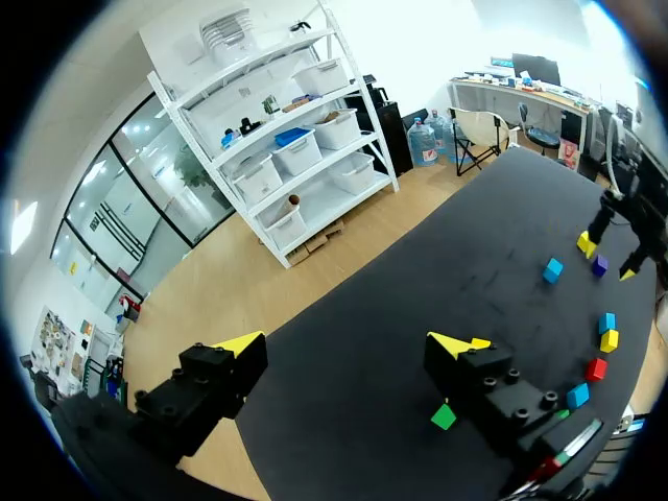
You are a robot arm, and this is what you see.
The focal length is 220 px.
From the viewpoint of this photo, pixel (344, 119) is 126 cm away.
Pixel (299, 239) sits deeper in the scene than pixel (279, 351), by 119 cm.
The estimated distance from pixel (375, 332) to pixel (279, 351) is 20 cm.
The estimated depth of pixel (402, 219) from the camera is 155 cm.
A string stretched from pixel (344, 119) to pixel (346, 68) would measure 51 cm.
Measured from the camera, the farther of pixel (346, 68) and pixel (289, 399) is pixel (346, 68).
The estimated distance from pixel (402, 219) to pixel (299, 239) is 77 cm.
